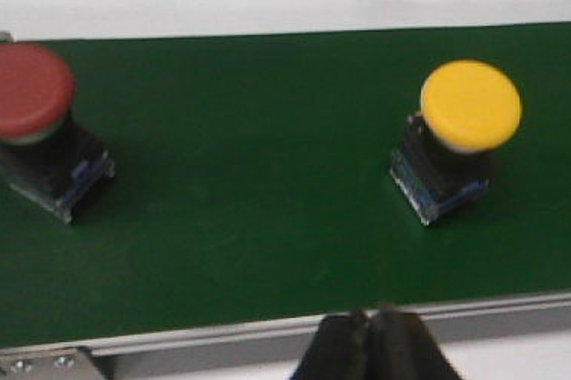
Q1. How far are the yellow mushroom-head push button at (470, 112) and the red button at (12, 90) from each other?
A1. 0.156 metres

